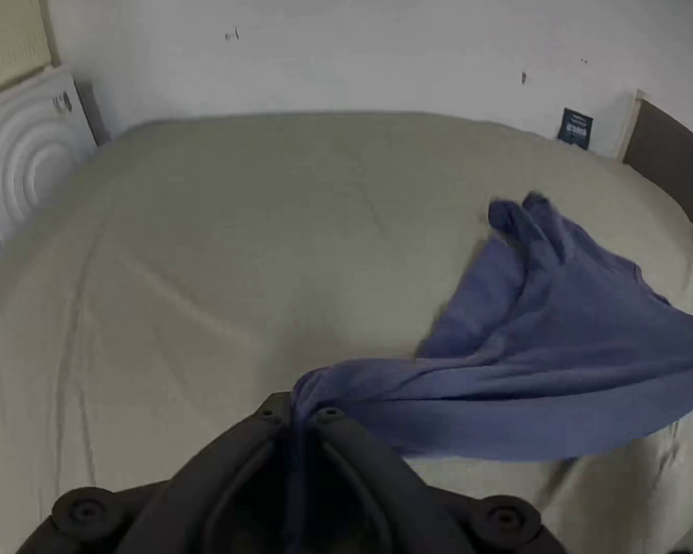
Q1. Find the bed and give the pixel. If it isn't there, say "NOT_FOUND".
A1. (208, 252)

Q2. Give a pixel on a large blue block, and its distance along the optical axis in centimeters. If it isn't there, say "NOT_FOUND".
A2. NOT_FOUND

